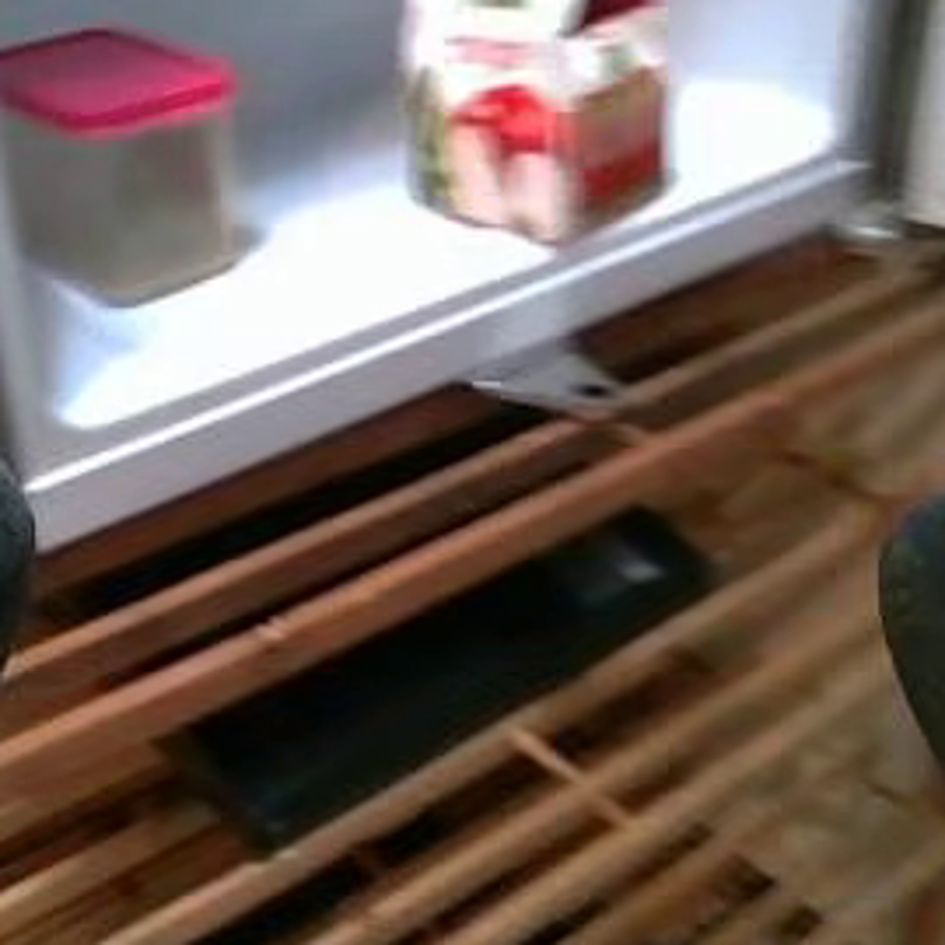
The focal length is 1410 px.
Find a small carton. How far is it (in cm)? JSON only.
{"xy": [530, 26], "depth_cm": 45.3}
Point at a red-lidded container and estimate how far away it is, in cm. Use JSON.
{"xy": [117, 120], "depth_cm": 42.3}
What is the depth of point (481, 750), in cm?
56.4
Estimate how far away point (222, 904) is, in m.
0.511
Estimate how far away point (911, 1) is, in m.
0.518
